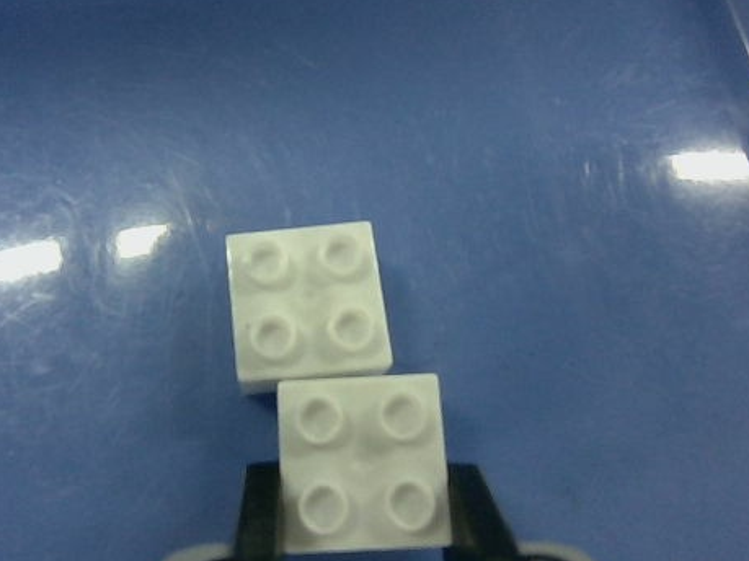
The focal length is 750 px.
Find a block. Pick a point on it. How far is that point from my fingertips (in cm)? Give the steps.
Where the fingertips would meet: at (364, 516), depth ≈ 16.0 cm
Block: at (359, 437), depth ≈ 14.4 cm
Ahead = object depth − fingertip depth = 14.4 − 16.0 = -1.6 cm
Right of the fingertips ≈ -0.2 cm
Down from the fingertips ≈ -2.1 cm
Distance = √(ahead² + right² + down²) = √((-1.6)² + (-0.2)² + (-2.1)²) = 2.6 cm
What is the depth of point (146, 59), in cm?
19.7
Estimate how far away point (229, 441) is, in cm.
16.5
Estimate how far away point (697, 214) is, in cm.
18.7
